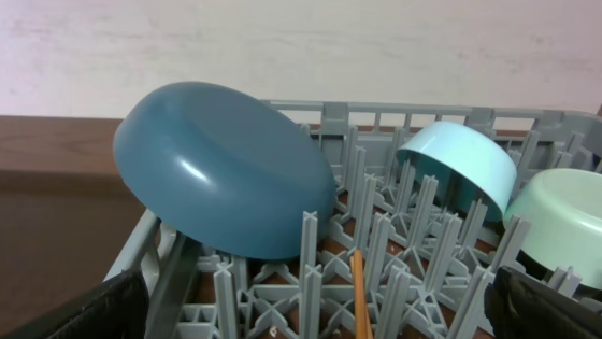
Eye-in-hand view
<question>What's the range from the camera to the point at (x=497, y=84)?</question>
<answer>570 millimetres.</answer>
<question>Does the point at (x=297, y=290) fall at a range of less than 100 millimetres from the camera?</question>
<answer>no</answer>
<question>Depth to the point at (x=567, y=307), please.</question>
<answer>I'd say 70 millimetres.</answer>
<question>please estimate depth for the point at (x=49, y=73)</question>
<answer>Depth: 564 millimetres.</answer>
